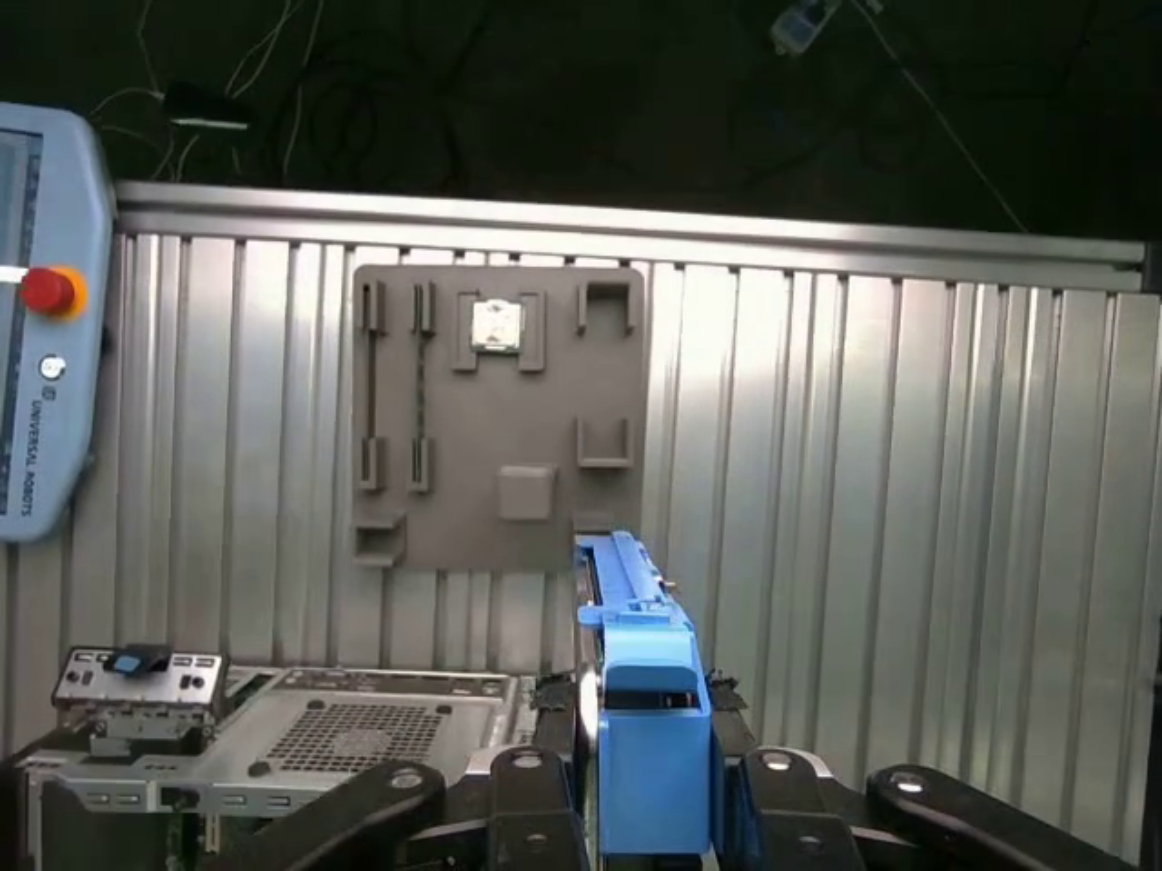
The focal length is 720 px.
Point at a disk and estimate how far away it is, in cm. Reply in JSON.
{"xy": [634, 626], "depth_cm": 15.0}
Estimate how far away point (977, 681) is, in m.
0.528
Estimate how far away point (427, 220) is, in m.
0.510
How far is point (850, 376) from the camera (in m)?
0.515
